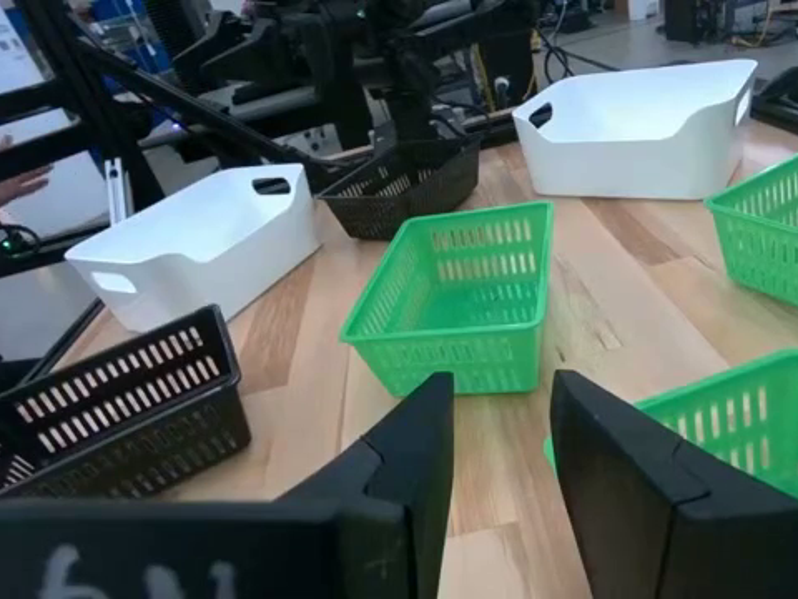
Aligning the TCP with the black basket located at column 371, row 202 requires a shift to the left.
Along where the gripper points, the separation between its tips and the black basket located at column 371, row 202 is 408 mm.
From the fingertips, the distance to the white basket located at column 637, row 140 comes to 408 mm.
